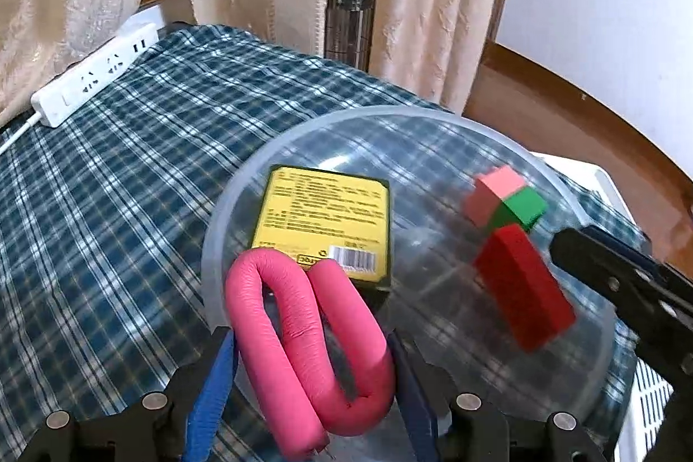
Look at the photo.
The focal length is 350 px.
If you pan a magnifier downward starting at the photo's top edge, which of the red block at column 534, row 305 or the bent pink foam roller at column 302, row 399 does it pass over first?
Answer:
The red block.
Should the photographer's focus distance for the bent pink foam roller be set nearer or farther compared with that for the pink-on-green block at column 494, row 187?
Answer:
Nearer.
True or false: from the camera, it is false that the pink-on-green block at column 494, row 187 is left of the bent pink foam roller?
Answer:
True.
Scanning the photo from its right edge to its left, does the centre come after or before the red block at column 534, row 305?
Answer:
After.
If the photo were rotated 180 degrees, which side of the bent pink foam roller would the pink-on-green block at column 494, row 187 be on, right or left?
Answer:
Left.
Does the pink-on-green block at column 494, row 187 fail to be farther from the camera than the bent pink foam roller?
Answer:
No.
